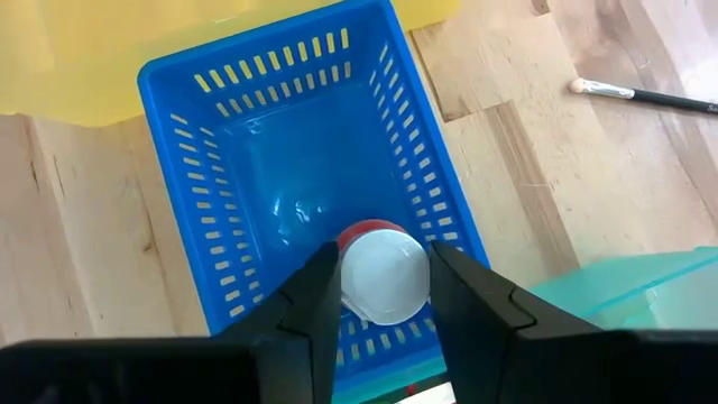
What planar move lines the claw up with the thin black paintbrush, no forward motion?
right 12.3 cm; up 4.3 cm
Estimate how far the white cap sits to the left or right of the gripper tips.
left 0.3 cm
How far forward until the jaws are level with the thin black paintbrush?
12.9 cm
